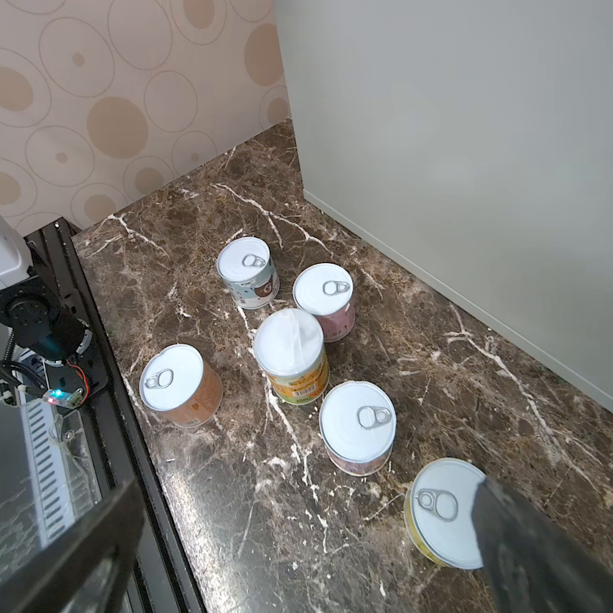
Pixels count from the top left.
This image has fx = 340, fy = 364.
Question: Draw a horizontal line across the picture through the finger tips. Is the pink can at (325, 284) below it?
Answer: No.

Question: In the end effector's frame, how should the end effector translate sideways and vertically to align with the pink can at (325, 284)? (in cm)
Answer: Right by 2.4 centimetres / down by 8.7 centimetres.

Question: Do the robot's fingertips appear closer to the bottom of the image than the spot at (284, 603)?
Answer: No.

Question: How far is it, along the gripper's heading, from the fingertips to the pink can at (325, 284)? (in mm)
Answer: 331 millimetres.

